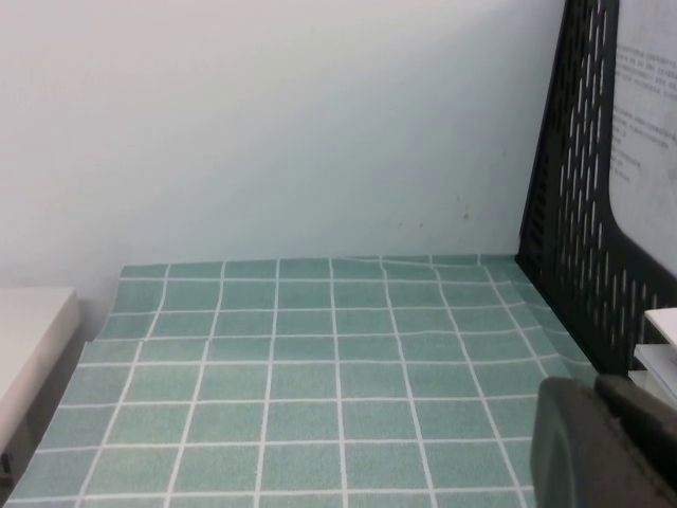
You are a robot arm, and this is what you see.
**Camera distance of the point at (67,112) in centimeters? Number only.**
52.4

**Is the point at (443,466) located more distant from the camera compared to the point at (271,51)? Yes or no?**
No.

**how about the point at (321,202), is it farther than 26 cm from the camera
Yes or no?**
Yes.

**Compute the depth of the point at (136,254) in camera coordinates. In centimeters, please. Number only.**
58.8

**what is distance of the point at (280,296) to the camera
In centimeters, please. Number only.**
55.7

